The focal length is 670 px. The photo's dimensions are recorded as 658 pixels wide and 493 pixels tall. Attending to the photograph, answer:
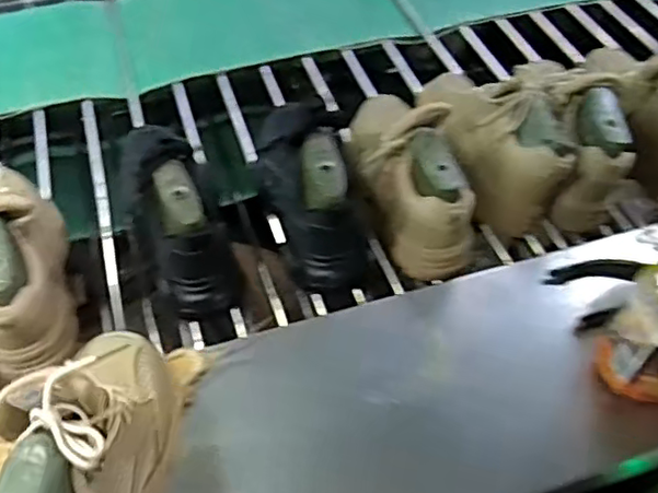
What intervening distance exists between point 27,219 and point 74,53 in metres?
0.514

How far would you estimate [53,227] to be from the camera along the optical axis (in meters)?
0.779

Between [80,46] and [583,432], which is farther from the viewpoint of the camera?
[80,46]

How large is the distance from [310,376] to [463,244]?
25.0 cm

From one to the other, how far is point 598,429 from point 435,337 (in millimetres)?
184

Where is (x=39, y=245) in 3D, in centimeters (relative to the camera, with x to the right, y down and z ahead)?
(-32.2, -0.1, 72.9)

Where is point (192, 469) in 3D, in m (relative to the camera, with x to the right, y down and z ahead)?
(-0.132, 0.213, 0.647)

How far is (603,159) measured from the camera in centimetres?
82.9

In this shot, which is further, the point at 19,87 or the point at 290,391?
the point at 19,87

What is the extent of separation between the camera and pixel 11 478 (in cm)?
37.4

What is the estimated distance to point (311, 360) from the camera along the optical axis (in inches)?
27.96

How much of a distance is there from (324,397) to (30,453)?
0.360 metres

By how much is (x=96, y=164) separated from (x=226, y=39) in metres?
0.337

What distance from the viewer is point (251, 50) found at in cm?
111.8

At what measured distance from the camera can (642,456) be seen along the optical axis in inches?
27.73

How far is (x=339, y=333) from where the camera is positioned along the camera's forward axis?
73.1cm

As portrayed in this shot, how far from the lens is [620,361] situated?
66.7 cm

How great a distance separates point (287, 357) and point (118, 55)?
27.01 inches

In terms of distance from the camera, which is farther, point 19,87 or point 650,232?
point 19,87

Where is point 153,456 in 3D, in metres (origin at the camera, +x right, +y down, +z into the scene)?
(-0.128, 0.153, 0.490)

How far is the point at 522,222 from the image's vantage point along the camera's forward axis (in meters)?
0.867

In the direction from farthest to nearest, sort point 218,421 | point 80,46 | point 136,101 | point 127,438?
point 80,46
point 136,101
point 218,421
point 127,438

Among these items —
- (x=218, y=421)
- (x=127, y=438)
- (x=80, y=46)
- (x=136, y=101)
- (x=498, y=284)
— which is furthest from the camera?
(x=80, y=46)
